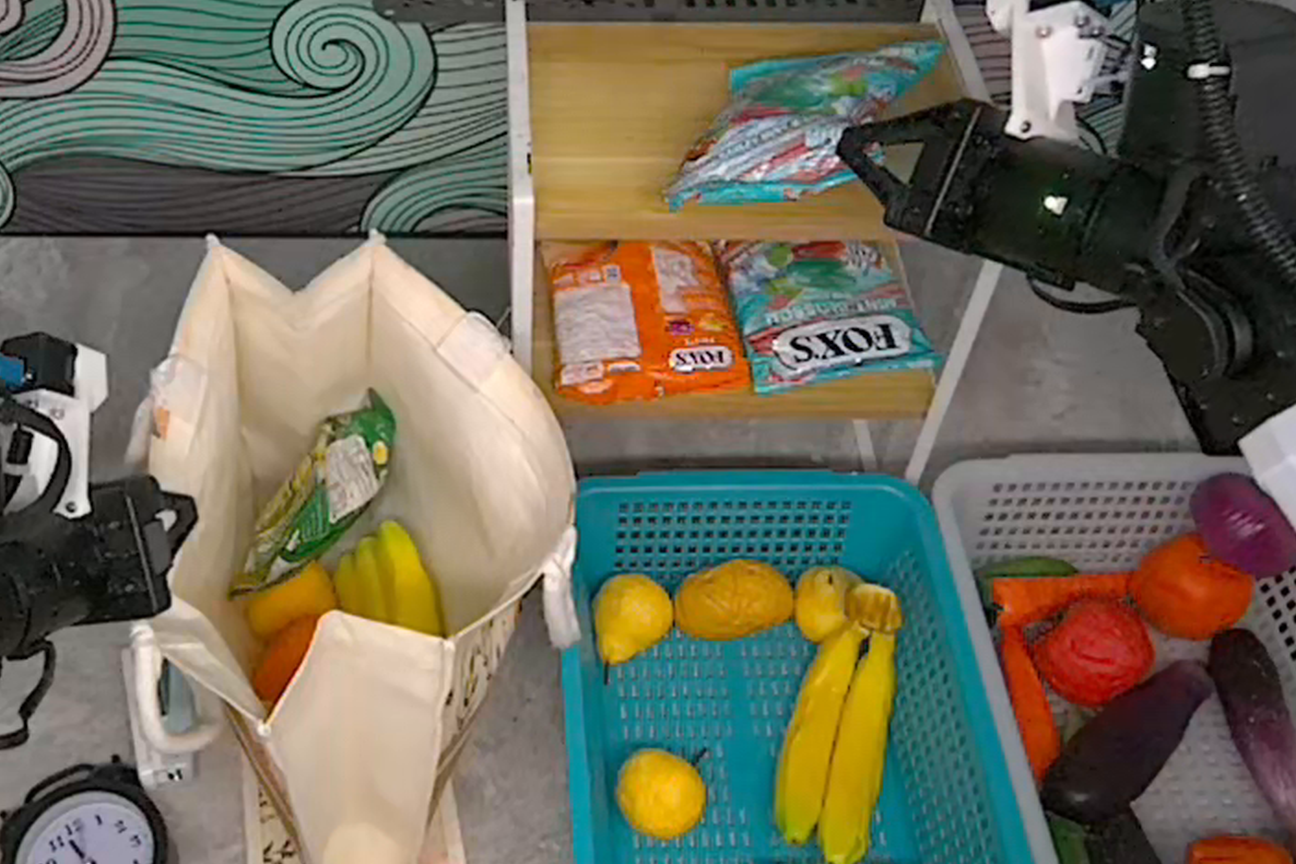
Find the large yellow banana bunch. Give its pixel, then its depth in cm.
(388, 577), 92.5 cm
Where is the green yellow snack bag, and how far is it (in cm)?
(338, 476), 93.9 cm
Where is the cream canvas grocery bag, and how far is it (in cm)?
(364, 489), 95.4 cm
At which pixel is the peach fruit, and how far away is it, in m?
(308, 594), 0.935 m
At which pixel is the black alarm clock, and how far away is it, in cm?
(87, 863), 84.6 cm
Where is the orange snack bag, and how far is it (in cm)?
(635, 319), 93.4 cm
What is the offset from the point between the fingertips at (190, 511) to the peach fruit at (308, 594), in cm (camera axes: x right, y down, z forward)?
4.6, 7.9, 17.8
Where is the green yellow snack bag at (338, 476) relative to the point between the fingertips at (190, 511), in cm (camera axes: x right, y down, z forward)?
6.6, -0.3, 18.2
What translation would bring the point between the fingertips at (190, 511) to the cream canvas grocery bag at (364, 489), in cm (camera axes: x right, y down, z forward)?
8.3, 0.8, 19.7
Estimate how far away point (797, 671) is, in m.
0.951
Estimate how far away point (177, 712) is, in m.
0.675
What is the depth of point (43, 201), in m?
1.246
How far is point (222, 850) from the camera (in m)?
0.880
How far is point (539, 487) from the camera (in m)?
0.809
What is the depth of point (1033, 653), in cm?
93.3
